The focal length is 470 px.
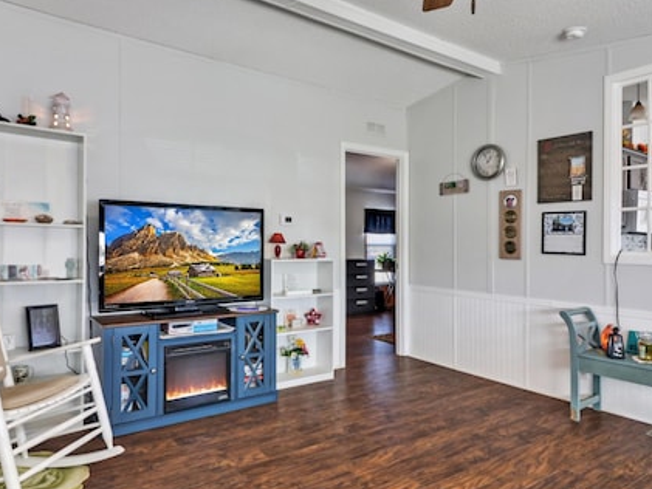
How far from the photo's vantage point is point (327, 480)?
2368mm

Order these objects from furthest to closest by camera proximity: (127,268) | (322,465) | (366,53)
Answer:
(366,53), (127,268), (322,465)

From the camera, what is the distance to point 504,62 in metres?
4.07

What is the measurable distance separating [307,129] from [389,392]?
2397 mm

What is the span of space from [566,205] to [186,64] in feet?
10.3

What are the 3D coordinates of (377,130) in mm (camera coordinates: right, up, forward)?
(512, 1151, 4792)

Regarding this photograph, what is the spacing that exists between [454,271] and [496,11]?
2242 mm

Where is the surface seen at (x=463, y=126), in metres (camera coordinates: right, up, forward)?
(1.28, 1.10, 4.44)

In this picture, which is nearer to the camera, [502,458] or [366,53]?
[502,458]

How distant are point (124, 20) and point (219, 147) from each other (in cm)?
108

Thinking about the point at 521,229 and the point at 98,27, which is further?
the point at 521,229

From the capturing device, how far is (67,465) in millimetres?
2368

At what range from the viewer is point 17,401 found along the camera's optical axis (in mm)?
2131

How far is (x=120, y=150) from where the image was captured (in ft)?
10.9

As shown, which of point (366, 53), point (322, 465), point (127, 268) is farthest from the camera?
point (366, 53)

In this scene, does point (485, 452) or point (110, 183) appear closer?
point (485, 452)

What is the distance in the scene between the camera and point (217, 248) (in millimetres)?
3536

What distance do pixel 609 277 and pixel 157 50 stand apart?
3.71 m

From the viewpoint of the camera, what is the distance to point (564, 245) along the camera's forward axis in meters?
3.70

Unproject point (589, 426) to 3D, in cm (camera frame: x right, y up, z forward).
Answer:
(173, -120, 316)

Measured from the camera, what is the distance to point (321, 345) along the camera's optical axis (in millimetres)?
4276

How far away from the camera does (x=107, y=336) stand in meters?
2.86

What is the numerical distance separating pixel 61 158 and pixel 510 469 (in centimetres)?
330
